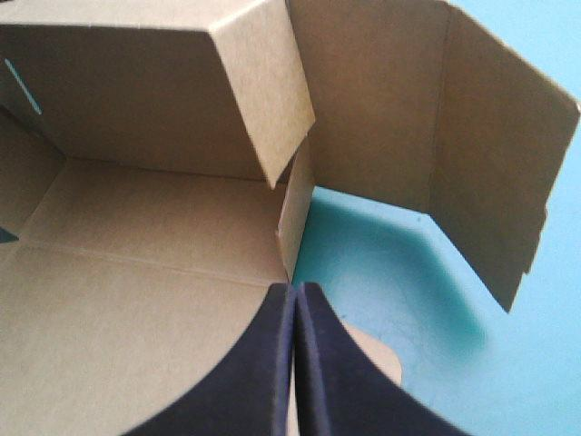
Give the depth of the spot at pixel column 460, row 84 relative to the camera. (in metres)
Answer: about 0.252 metres
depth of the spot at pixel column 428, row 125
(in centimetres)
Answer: about 29.9 centimetres
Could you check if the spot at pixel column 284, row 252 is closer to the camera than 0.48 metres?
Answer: yep
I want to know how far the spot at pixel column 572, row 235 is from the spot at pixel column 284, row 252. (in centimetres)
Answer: about 23.0 centimetres
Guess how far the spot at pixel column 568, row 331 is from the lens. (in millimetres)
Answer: about 323 millimetres
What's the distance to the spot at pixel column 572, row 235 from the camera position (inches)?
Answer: about 14.2 inches
